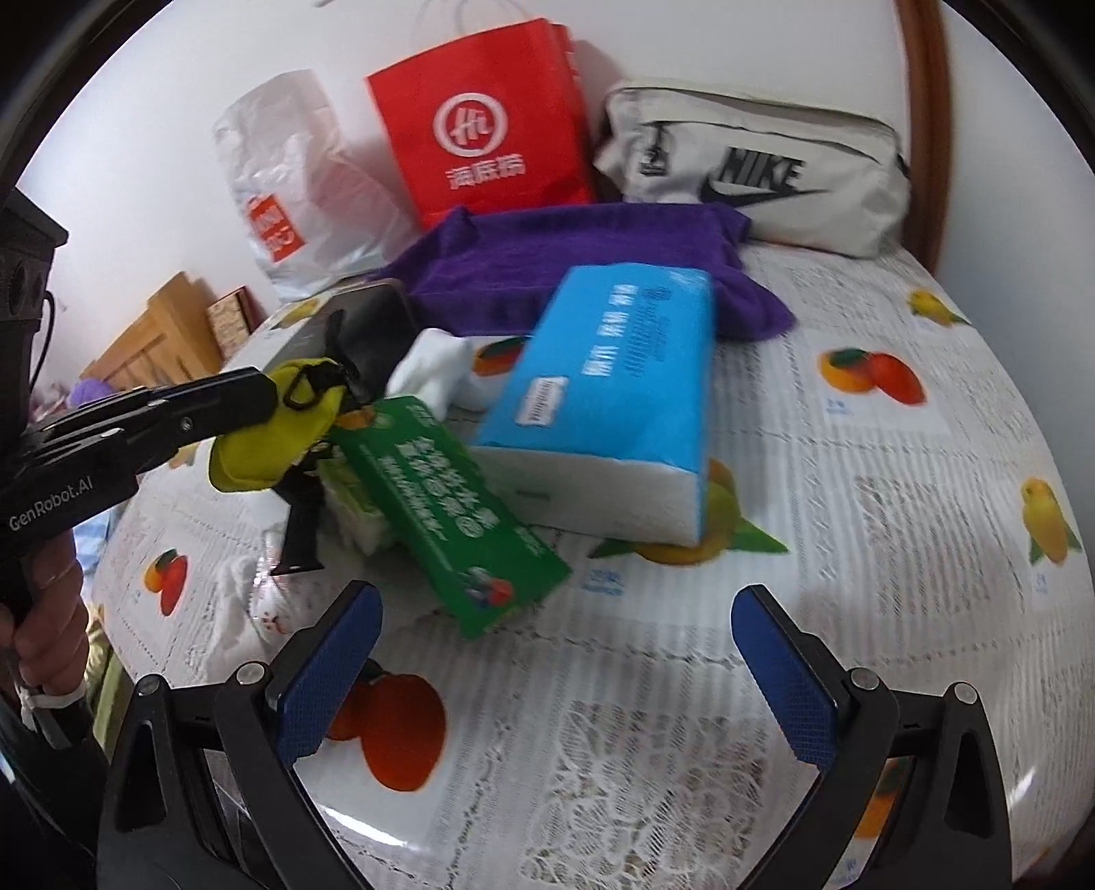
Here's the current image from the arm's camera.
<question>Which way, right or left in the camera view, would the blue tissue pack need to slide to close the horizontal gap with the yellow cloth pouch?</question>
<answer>left</answer>
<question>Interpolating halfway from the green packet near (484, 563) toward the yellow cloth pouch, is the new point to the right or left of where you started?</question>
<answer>left</answer>
